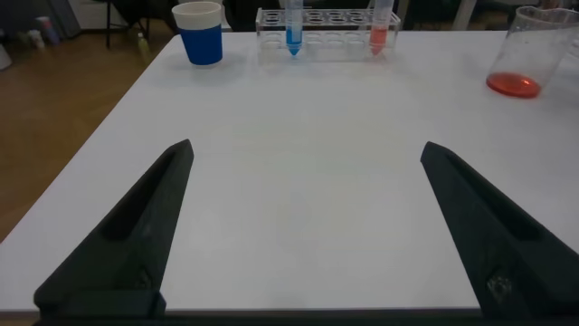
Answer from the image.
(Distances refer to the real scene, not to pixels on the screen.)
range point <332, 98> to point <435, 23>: 3.21 m
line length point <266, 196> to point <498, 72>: 0.40 m
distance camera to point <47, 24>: 2.44 m
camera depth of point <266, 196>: 0.29 m
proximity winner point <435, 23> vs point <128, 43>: point <128, 43>
